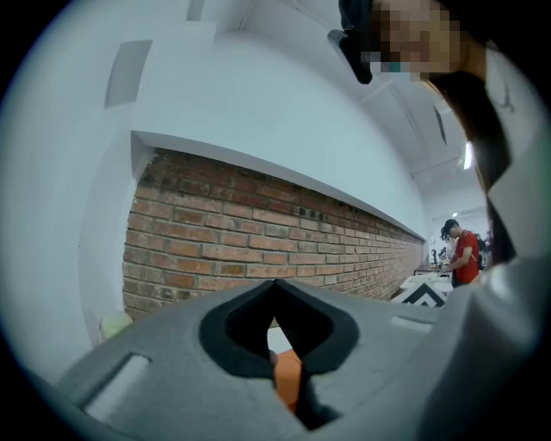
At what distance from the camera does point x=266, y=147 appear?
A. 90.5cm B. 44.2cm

B

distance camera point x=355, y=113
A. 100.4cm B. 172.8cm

A

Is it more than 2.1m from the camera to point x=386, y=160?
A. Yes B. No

B

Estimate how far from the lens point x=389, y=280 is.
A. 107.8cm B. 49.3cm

A

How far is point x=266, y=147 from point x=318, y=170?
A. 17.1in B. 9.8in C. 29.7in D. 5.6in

B

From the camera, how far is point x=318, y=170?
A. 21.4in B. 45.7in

A

